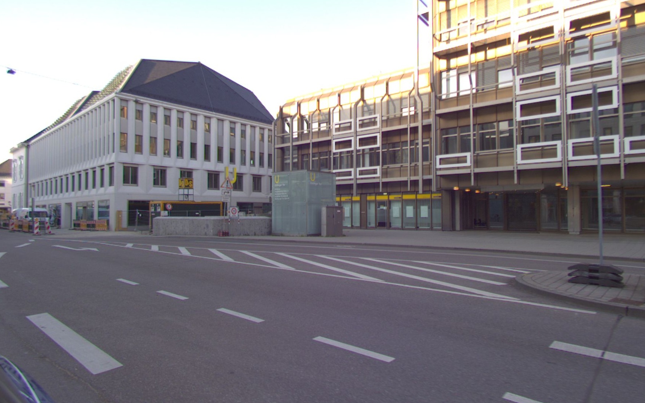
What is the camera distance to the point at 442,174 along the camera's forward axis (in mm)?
24832

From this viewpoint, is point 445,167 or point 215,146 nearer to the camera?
point 445,167

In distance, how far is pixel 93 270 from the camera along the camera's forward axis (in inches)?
383

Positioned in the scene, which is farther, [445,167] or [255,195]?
[255,195]

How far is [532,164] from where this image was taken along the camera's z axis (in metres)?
22.3

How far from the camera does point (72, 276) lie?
28.6ft

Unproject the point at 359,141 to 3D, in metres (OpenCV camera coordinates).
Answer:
(3.29, -5.13, 33.11)

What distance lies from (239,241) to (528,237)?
56.4 feet

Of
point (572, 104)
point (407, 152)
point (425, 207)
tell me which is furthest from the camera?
point (407, 152)

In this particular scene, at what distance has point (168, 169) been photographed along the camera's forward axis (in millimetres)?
41136

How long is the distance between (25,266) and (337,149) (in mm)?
26592

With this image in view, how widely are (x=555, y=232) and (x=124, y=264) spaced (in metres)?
27.2

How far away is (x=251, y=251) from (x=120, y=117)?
30.6m

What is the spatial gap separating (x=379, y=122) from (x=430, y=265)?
22164 mm

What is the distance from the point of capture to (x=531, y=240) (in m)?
20.9

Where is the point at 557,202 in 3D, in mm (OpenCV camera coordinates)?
(19136, 66, 30516)

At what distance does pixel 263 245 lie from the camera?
697 inches

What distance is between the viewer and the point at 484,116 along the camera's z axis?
24246 mm

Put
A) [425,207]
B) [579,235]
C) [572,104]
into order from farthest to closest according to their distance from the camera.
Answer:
[425,207]
[579,235]
[572,104]

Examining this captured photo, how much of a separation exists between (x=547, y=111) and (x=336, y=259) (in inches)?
702

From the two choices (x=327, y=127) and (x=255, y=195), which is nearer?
(x=327, y=127)

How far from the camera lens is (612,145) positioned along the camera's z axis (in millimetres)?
20048

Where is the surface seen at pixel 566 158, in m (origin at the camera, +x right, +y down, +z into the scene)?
(13.31, -2.28, 20.44)
